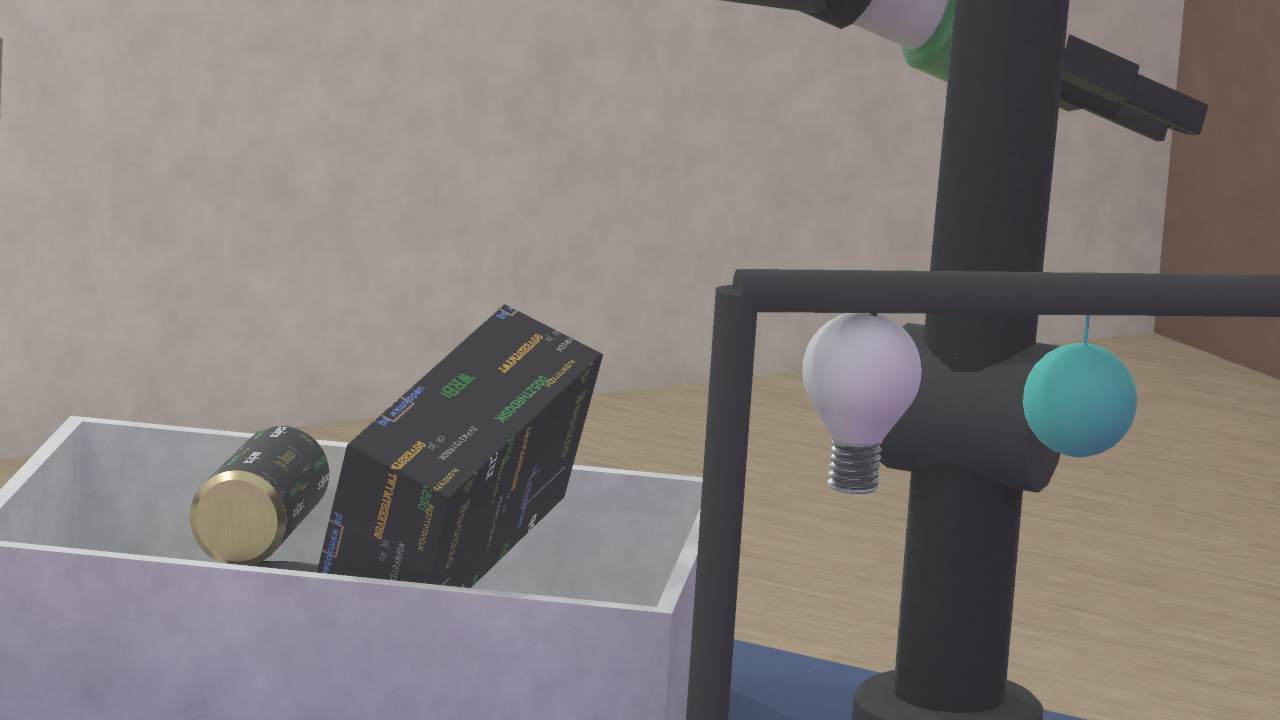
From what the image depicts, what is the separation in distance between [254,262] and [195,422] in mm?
219

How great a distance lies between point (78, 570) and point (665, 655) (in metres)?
0.31

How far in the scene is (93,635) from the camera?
2.63 meters

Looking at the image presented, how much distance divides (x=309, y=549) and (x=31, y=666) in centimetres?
27.0

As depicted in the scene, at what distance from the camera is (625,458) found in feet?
21.34

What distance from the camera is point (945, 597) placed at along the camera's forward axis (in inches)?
106.76

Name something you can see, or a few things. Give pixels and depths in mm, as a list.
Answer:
- bulb [860,391]: 2453 mm
- box [464,458]: 2613 mm

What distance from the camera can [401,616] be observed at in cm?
260.3

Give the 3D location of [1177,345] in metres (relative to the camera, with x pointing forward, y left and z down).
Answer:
(7.279, -0.778, -0.021)

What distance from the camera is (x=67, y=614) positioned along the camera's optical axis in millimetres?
2627

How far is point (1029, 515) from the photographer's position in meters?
6.37

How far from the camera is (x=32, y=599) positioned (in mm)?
2628

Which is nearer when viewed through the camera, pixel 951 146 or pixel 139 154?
pixel 951 146

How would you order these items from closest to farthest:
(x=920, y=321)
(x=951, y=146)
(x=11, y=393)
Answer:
(x=951, y=146) < (x=11, y=393) < (x=920, y=321)

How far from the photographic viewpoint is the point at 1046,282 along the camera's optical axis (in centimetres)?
247.9

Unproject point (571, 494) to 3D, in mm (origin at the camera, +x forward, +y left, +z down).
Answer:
(2839, 39, 76)

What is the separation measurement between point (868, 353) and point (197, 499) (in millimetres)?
437

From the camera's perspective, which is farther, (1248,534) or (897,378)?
(1248,534)
